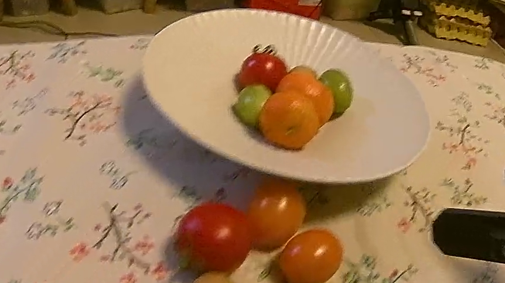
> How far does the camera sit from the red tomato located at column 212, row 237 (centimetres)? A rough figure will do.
Roughly 21 centimetres from the viewpoint.
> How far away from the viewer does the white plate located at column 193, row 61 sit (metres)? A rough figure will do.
That's 0.32 metres.
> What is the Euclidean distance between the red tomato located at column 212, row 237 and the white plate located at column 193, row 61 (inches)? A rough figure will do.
6 inches
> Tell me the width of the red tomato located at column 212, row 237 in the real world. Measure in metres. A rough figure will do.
Roughly 0.04 metres.
